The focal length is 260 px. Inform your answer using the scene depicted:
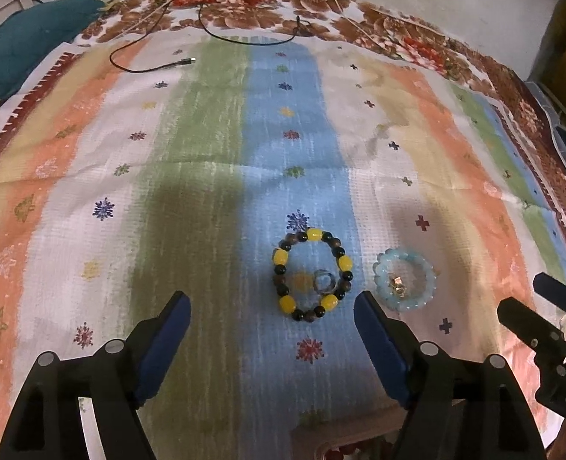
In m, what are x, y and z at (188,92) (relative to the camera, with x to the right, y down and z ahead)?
(-0.132, -0.195, 0.319)

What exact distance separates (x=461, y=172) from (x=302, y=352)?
35.1cm

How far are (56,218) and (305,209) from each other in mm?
260

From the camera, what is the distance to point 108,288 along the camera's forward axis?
179 mm

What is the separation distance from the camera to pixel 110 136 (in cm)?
26.1

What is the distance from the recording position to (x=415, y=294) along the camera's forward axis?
226mm

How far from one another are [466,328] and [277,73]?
0.439 meters

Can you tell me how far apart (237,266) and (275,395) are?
0.110m

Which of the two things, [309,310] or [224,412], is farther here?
[309,310]

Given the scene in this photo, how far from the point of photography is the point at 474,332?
213 mm

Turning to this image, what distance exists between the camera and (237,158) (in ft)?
0.889

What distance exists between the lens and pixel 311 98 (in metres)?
0.351

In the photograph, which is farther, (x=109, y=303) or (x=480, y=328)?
(x=480, y=328)

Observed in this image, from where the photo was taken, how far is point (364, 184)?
27.9cm

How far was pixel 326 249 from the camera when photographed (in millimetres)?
237

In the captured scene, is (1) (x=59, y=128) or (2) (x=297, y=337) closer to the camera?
(2) (x=297, y=337)

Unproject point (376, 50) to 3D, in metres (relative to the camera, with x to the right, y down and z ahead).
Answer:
(0.244, -0.456, 0.525)

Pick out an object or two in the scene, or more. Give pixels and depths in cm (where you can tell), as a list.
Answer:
- yellow-and-dark beaded bracelet (312, 275)
- jewelry box (306, 455)
- teal pillow (2, 71)
- pale blue bead bracelet (405, 284)
- striped cloth (199, 186): 24.5 cm
- black cable (187, 61)
